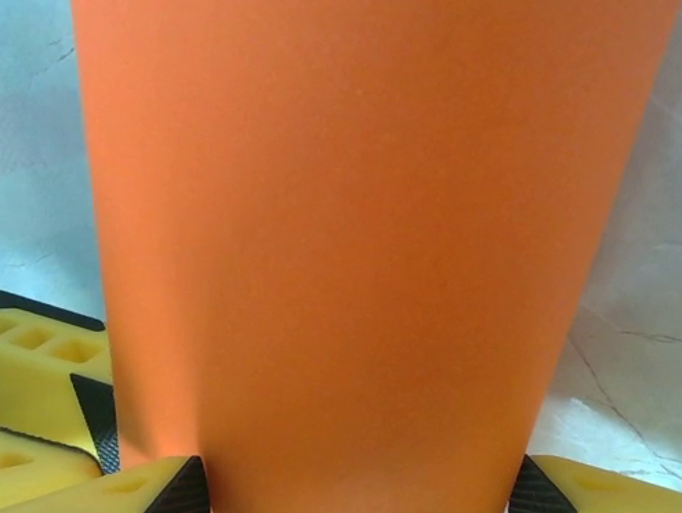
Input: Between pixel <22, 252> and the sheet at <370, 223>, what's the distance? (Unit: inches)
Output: 8.1 in.
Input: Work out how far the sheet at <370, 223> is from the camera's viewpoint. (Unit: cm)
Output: 6.3 cm.
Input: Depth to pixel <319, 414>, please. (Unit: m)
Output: 0.074 m.
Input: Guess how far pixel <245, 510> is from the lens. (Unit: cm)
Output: 8.8 cm.
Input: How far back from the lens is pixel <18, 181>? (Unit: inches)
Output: 7.9 in.
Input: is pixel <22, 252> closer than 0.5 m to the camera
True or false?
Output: True.
